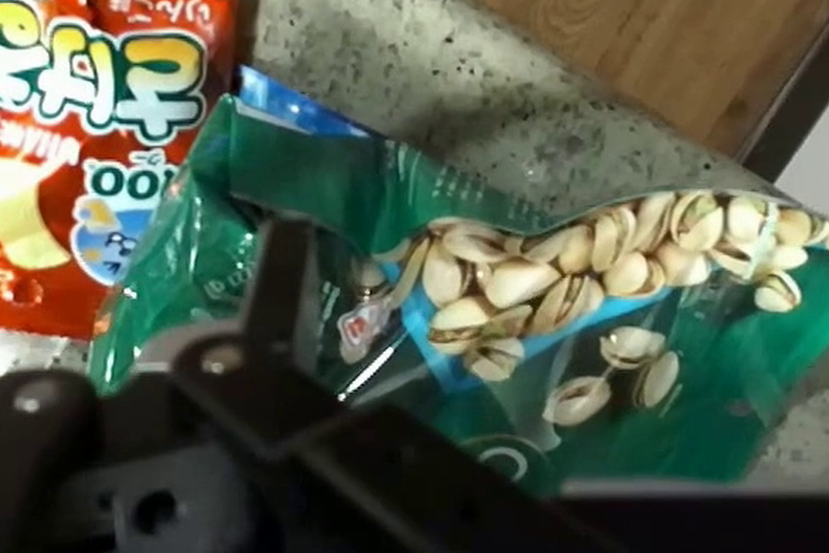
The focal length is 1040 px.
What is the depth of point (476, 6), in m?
0.321
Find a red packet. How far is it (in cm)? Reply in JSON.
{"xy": [65, 74], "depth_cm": 29.6}
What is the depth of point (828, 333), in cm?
28.4
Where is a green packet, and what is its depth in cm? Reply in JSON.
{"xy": [594, 339], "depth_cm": 28.7}
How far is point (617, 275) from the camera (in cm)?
28.1
